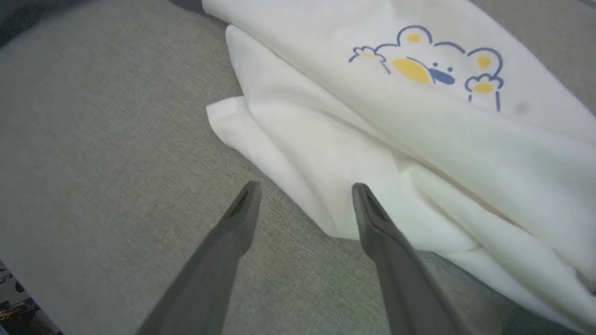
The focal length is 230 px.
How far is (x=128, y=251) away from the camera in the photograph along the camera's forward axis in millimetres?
129

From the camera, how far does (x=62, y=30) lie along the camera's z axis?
0.17 metres

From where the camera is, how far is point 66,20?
17.2cm

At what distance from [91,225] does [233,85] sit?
0.12 m

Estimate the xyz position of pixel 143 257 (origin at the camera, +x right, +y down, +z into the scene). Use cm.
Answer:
(-8.8, 5.2, 12.8)

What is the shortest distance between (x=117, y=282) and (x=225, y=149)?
0.10m

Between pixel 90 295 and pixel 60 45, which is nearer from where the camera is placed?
pixel 90 295

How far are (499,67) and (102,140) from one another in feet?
0.80

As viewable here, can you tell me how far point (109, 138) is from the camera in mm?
147

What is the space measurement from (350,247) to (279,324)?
0.05 m

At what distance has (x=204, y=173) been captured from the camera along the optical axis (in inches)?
5.48

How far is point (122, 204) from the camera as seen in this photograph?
0.447 feet

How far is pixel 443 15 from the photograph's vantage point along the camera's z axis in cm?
12.6

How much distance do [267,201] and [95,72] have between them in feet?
0.51

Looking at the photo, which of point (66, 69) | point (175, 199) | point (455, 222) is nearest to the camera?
point (455, 222)

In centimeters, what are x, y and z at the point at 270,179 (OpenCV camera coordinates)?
(-1.5, 0.8, 13.0)

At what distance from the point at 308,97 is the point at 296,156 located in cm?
3.4

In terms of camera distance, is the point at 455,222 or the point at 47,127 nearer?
the point at 455,222

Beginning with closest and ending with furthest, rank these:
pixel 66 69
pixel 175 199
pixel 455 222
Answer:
pixel 455 222, pixel 175 199, pixel 66 69

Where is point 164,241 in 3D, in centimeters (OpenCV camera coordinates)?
(-7.6, 4.3, 13.0)

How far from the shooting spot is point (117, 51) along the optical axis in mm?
160

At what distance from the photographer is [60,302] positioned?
0.12 metres

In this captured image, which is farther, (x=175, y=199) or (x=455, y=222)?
(x=175, y=199)
